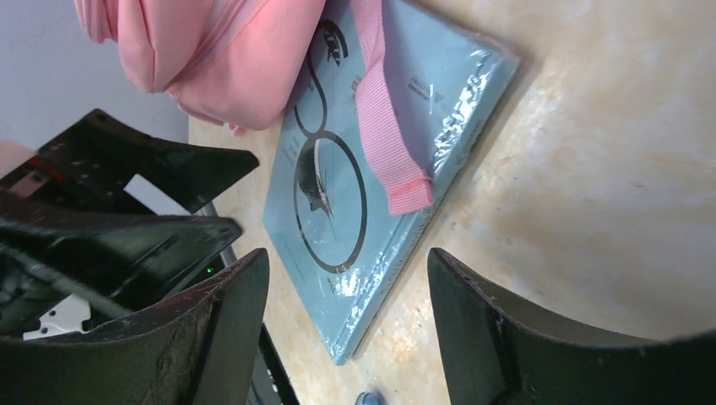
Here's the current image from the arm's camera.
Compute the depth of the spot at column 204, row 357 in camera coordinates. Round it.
Approx. 8cm
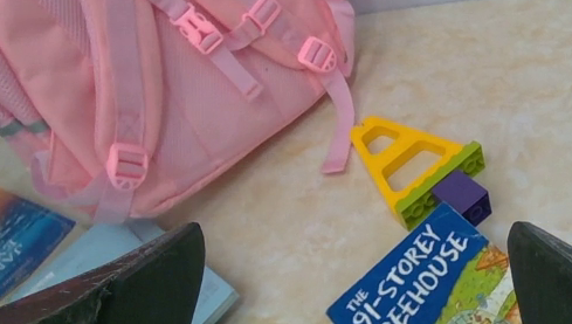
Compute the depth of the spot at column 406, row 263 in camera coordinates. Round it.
Approx. 39cm
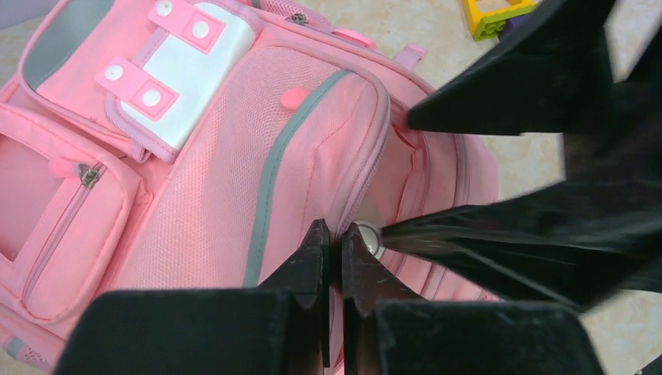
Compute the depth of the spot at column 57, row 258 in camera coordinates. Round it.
Approx. 20cm
